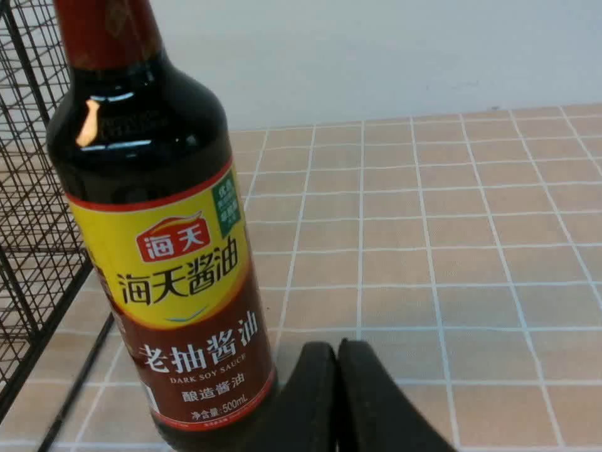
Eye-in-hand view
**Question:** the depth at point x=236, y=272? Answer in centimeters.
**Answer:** 22.9

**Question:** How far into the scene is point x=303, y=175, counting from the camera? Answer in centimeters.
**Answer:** 51.6

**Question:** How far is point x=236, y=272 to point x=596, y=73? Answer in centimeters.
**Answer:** 48.3

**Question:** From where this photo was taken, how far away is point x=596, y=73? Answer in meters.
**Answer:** 0.554

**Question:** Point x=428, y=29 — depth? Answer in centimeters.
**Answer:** 54.0

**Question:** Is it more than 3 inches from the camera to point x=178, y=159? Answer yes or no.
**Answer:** Yes

